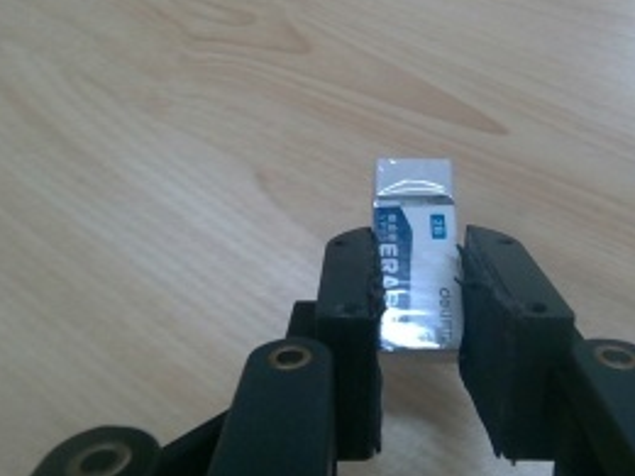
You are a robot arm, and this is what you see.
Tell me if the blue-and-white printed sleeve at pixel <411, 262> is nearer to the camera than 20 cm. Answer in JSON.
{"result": true}
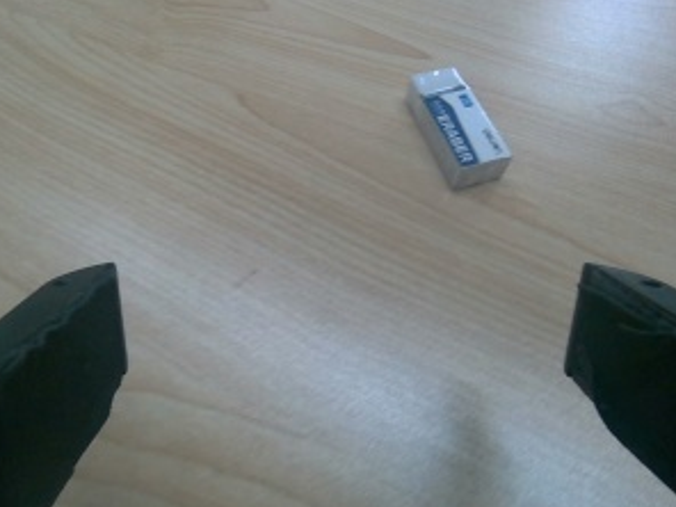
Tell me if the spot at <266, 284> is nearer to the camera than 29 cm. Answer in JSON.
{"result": true}
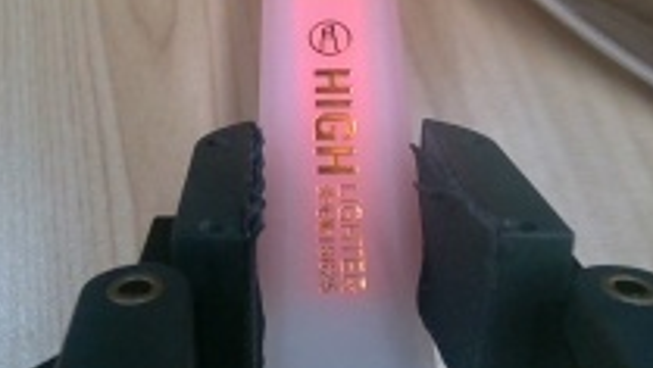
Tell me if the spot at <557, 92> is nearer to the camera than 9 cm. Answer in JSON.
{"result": false}
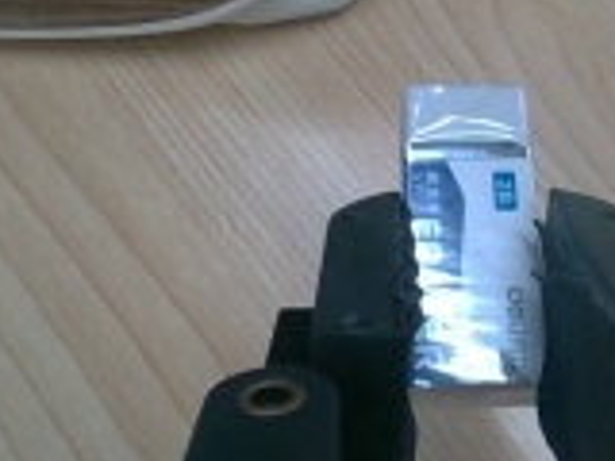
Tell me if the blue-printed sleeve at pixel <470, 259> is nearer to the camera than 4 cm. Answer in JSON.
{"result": false}
